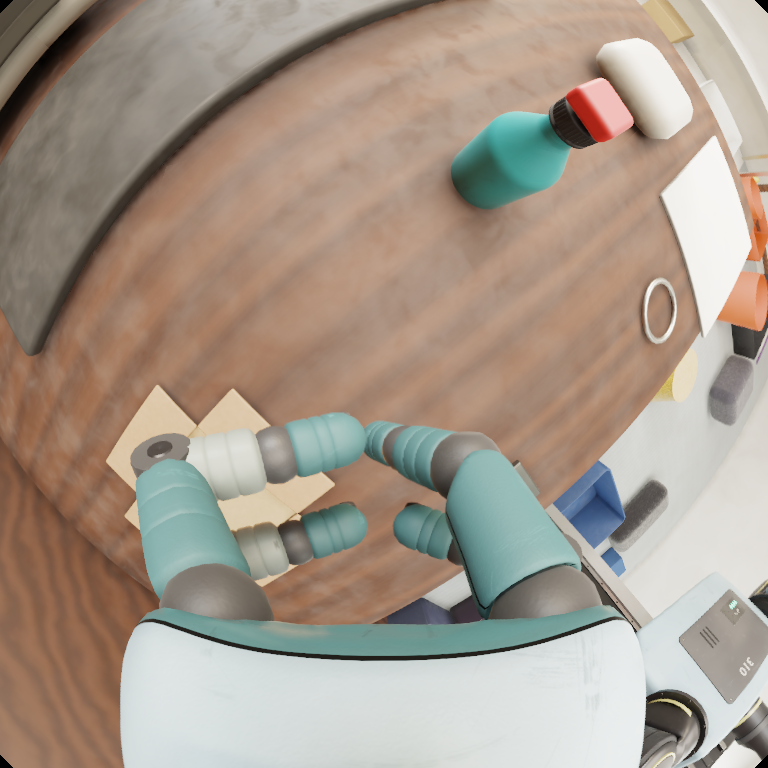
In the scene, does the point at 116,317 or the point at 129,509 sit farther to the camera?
the point at 129,509

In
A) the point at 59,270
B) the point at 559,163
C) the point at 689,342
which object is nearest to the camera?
the point at 559,163

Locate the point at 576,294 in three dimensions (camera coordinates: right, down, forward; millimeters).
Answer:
(180, -84, 256)

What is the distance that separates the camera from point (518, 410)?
281 mm

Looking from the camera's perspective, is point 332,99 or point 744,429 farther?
point 744,429

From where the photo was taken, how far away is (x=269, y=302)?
223 mm

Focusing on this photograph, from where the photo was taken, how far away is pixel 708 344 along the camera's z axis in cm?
126.6

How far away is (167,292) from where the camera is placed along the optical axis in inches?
8.14

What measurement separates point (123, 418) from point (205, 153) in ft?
0.787

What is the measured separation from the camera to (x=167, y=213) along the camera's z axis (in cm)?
18.8

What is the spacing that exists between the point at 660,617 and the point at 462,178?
0.559 m

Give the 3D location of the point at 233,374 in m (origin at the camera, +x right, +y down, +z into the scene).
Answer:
(-0.118, -0.007, 0.235)

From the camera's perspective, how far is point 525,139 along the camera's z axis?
0.127m

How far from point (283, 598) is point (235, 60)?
53.7 centimetres

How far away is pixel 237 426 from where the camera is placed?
0.241 m

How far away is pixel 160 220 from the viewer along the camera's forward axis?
0.617 feet

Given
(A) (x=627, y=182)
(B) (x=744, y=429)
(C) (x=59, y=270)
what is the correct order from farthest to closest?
(B) (x=744, y=429)
(A) (x=627, y=182)
(C) (x=59, y=270)

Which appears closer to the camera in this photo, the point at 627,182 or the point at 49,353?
the point at 49,353

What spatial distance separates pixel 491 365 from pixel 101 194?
357 millimetres

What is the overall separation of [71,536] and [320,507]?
0.354 m

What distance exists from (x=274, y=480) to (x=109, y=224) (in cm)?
26.6

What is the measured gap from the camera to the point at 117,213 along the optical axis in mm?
170

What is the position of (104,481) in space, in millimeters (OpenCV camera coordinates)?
(-300, 105, 242)
